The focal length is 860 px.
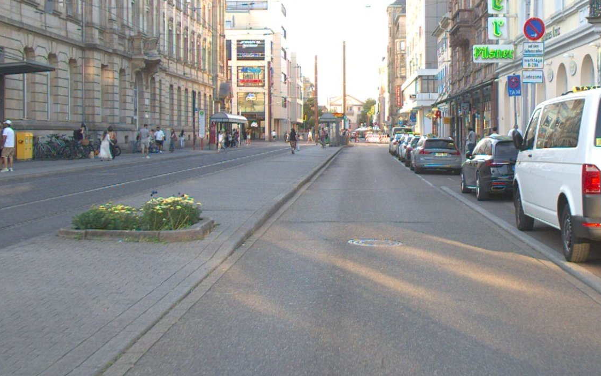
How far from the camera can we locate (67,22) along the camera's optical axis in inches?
1993

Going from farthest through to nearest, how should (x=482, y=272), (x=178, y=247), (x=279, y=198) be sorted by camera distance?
1. (x=279, y=198)
2. (x=178, y=247)
3. (x=482, y=272)

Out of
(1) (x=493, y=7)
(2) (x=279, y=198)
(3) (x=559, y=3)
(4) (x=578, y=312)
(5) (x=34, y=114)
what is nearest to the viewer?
(4) (x=578, y=312)

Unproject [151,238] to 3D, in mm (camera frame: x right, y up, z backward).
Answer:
(-1930, -628, -11589)

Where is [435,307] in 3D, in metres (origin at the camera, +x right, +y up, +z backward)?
(1.15, -0.97, -7.36)

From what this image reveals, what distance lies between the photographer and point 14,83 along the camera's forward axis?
4306 centimetres

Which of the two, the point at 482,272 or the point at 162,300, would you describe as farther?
the point at 482,272

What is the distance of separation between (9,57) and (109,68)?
1434 cm

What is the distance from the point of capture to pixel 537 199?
1207 centimetres

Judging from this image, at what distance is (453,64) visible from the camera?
66130mm

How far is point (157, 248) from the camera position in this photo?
35.8 feet

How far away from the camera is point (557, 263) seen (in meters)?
9.68

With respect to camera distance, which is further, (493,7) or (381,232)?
(493,7)

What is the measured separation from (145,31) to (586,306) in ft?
199

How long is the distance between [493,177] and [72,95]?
3884 centimetres

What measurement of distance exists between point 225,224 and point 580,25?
1838cm

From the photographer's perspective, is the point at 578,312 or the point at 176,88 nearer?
the point at 578,312

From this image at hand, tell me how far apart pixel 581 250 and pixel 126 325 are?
545cm

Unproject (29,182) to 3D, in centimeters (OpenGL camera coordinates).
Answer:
(-735, 17, -2439)

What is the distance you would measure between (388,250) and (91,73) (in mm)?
45434

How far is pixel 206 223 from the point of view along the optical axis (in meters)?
12.5

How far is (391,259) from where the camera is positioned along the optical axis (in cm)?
1013

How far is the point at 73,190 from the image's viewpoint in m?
21.2
